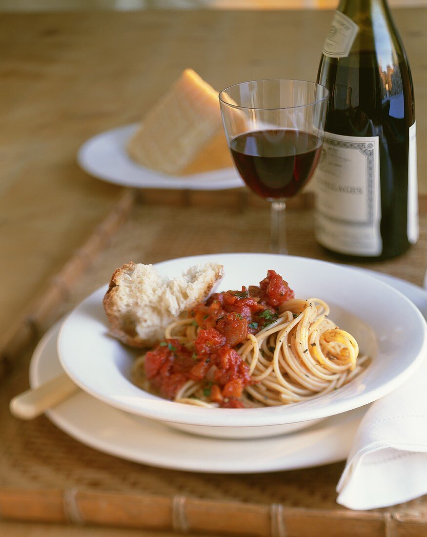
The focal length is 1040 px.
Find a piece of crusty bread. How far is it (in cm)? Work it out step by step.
Pixel: (153, 300)
Opposite edges: (108, 318), (223, 268)
Apparent size = sqrt((223 - 108)^2 + (318 - 268)^2) = 125 px
Physical size: about 8.3 cm
Distance from the camera = focal length * physical size / apparent size = 1040 * 8.3 / 125 = 69.1 cm
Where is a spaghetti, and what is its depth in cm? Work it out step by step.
Pixel: (261, 356)
Opposite edges: (133, 369), (357, 345)
Apparent size = sqrt((357 - 133)^2 + (369 - 345)^2) = 225 px
Physical size: about 14.6 cm
Distance from the camera = focal length * physical size / apparent size = 1040 * 14.6 / 225 = 67.5 cm
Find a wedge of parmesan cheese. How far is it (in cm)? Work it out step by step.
Pixel: (183, 131)
Opposite edges: (158, 171), (210, 86)
Apparent size = sqrt((210 - 158)^2 + (171 - 86)^2) = 100 px
Physical size: about 10.1 cm
Distance from the camera = focal length * physical size / apparent size = 1040 * 10.1 / 100 = 105.0 cm
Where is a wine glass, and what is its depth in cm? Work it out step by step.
Pixel: (275, 139)
Opposite edges: (272, 78), (278, 252)
Apparent size = sqrt((278 - 272)^2 + (252 - 78)^2) = 174 px
Physical size: about 12.9 cm
Distance from the camera = focal length * physical size / apparent size = 1040 * 12.9 / 174 = 77.1 cm
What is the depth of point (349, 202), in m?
0.851
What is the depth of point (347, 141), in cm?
82.3
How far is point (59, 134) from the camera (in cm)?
124.2
